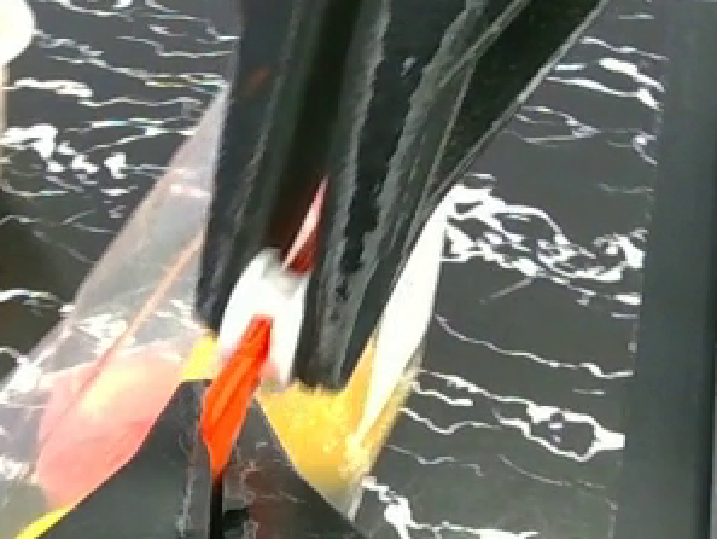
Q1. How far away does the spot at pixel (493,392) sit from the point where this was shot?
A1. The distance from the camera to the spot at pixel (493,392) comes out to 42.0cm.

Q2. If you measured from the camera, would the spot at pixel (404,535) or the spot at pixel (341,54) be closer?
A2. Between the spot at pixel (404,535) and the spot at pixel (341,54), the one closer to the camera is the spot at pixel (341,54).

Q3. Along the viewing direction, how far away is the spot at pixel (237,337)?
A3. The scene depth at the spot at pixel (237,337) is 11.7cm.

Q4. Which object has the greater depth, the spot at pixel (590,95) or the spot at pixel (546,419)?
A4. Depth comparison of the spot at pixel (590,95) and the spot at pixel (546,419): the farther is the spot at pixel (590,95).

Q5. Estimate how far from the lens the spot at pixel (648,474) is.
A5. The distance from the camera to the spot at pixel (648,474) is 39.6cm.

